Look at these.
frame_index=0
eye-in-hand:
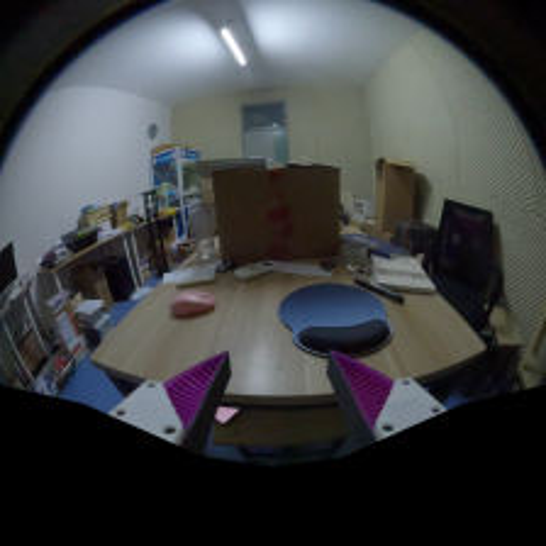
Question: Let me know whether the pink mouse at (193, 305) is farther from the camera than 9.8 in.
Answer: Yes

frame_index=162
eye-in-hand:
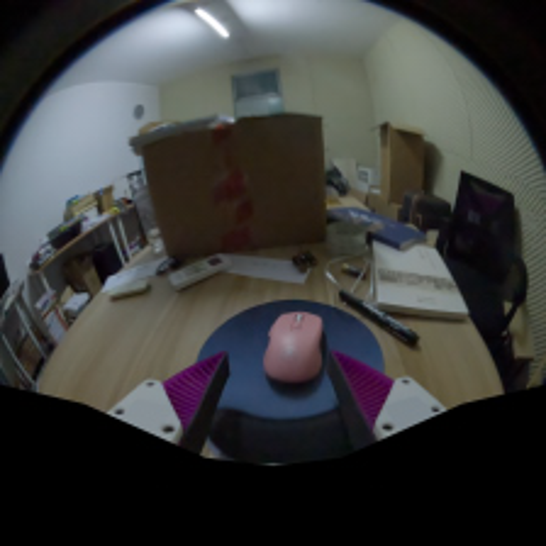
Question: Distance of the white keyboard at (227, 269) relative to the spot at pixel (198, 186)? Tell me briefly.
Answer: Just about 7.8 in.

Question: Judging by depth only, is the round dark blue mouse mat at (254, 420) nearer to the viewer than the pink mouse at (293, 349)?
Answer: Yes

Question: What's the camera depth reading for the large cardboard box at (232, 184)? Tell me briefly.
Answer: The camera is 16.9 in from the large cardboard box at (232, 184).

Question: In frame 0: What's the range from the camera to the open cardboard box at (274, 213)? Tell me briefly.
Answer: Roughly 26.2 in.

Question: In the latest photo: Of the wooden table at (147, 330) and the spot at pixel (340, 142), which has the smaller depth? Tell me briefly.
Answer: Closer: the wooden table at (147, 330)

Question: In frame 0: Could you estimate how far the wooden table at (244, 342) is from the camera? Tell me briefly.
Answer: The depth is 14.0 in.

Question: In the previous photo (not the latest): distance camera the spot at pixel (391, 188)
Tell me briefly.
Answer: Approximately 74.0 in.

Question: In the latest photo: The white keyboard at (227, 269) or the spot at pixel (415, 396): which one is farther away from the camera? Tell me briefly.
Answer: The white keyboard at (227, 269), by depth.

